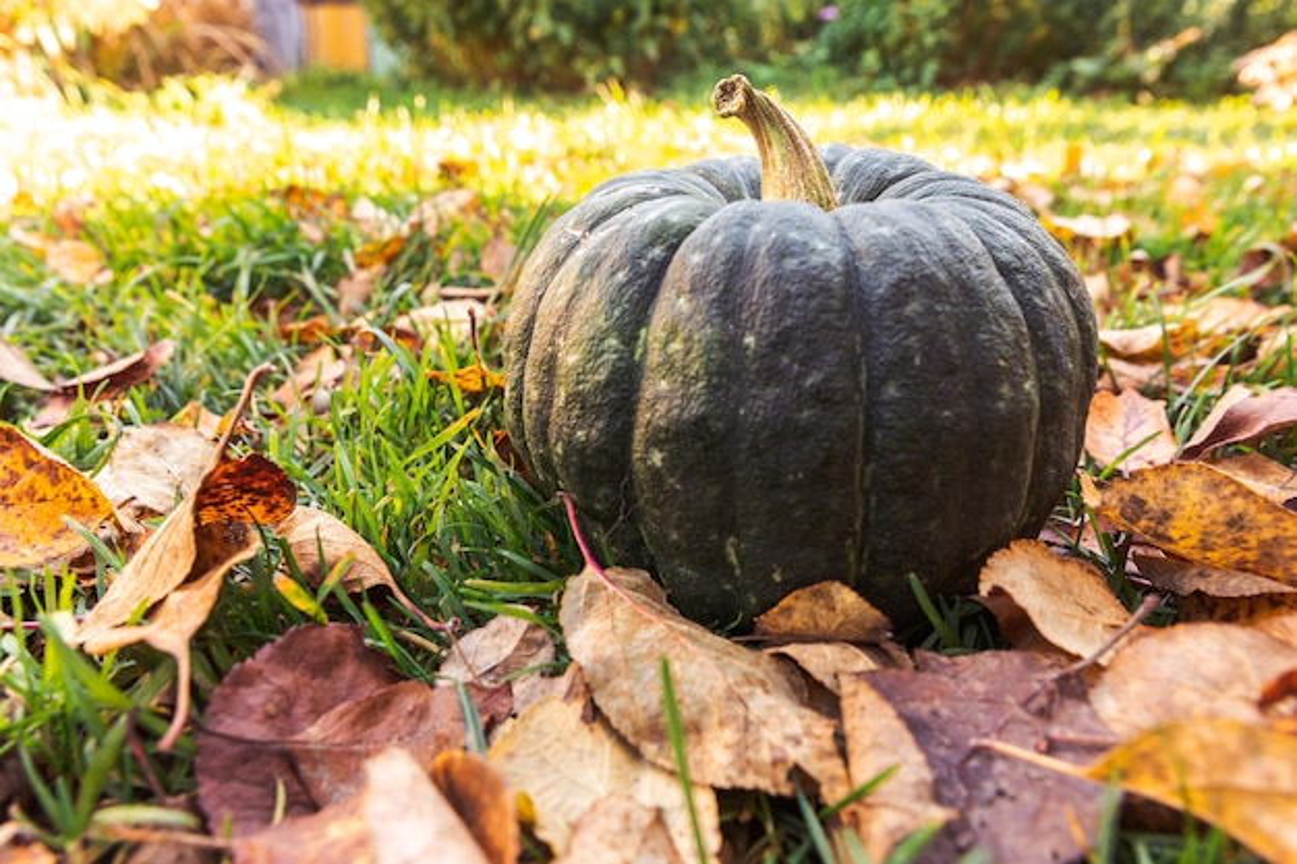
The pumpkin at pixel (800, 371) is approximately 18.2 centimetres in width.
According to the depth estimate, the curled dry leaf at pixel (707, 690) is 38.9 centimetres from the camera.
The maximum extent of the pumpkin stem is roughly 5.7 centimetres.
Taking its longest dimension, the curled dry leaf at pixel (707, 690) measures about 9.6 centimetres.
